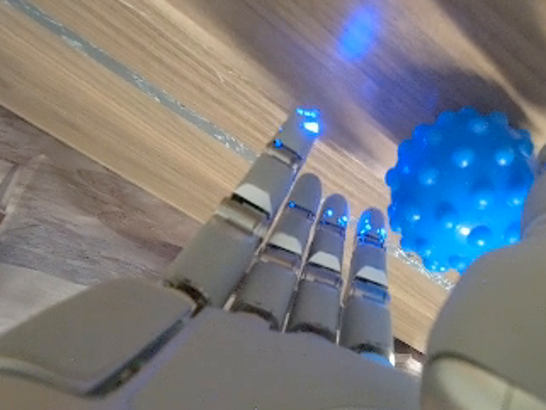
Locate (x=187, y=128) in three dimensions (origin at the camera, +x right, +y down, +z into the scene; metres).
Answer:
(-0.059, -0.051, 0.307)

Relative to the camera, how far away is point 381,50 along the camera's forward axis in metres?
0.151

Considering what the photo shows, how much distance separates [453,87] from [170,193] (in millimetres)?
380

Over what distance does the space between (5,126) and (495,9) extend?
0.532 meters

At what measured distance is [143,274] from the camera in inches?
18.38

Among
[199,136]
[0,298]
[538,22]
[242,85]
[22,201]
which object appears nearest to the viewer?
[538,22]

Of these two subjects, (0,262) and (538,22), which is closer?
(538,22)

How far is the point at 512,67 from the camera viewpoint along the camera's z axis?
0.409 ft

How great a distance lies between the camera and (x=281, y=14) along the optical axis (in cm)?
16.7

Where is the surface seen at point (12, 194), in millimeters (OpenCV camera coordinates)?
(-270, -6, 474)

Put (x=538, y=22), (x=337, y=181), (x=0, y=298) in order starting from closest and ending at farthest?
(x=538, y=22)
(x=337, y=181)
(x=0, y=298)

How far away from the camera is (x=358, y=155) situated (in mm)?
219

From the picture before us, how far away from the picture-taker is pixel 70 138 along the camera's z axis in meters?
0.490

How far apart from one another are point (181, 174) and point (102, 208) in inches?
5.55

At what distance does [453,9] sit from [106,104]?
29.8 cm

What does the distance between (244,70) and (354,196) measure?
10.3 centimetres

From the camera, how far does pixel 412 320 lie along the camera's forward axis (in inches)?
17.06

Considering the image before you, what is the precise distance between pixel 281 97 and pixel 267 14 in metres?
0.048

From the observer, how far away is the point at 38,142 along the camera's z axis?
506mm

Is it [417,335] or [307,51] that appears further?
[417,335]

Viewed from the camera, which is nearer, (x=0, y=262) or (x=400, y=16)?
(x=400, y=16)

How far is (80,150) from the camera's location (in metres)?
0.512

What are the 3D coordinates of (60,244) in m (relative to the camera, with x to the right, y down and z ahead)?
(-0.220, 0.042, 0.458)
